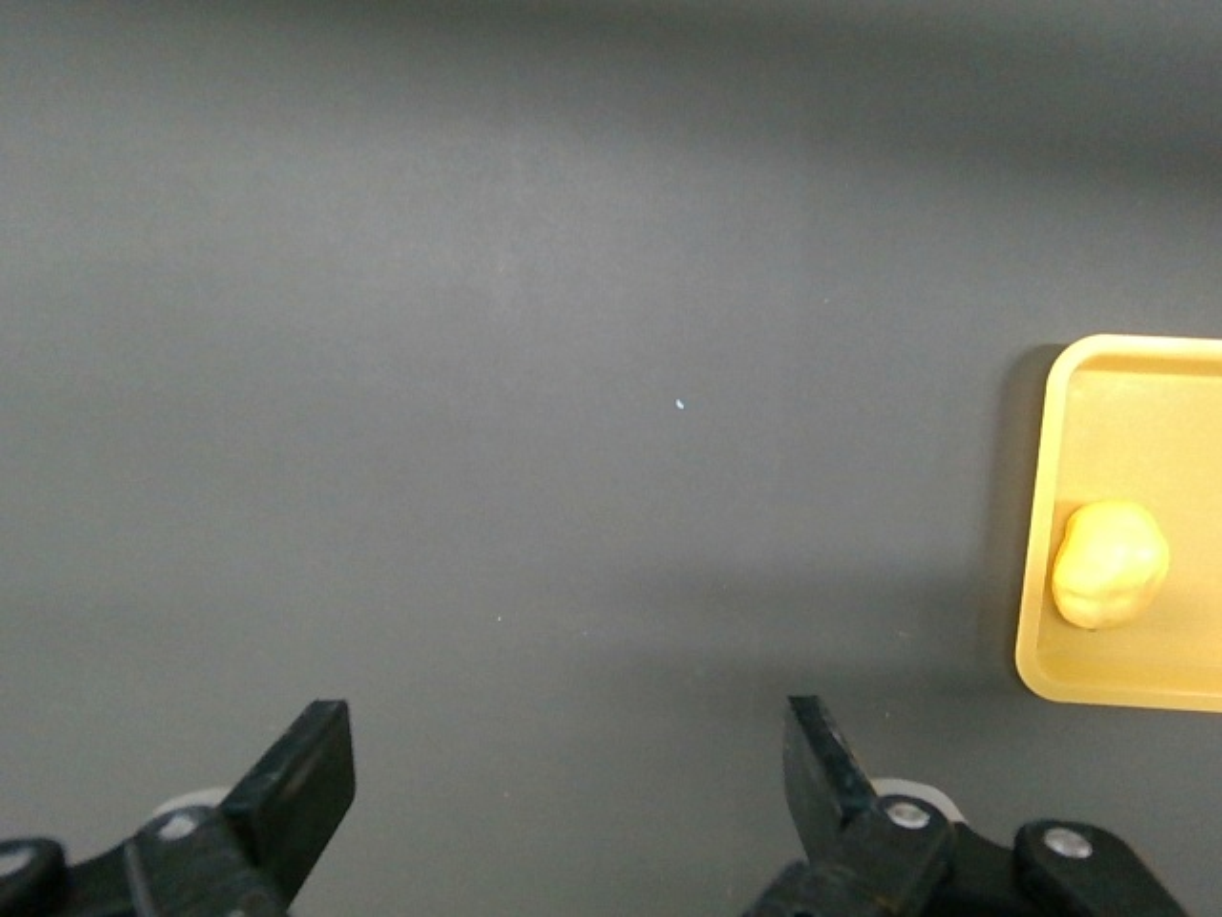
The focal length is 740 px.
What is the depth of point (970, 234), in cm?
52.6
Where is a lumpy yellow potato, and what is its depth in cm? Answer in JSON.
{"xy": [1110, 564], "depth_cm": 49.6}
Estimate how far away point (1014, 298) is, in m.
0.529
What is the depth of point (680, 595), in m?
0.565
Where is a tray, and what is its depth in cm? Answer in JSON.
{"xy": [1148, 440], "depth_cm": 53.4}
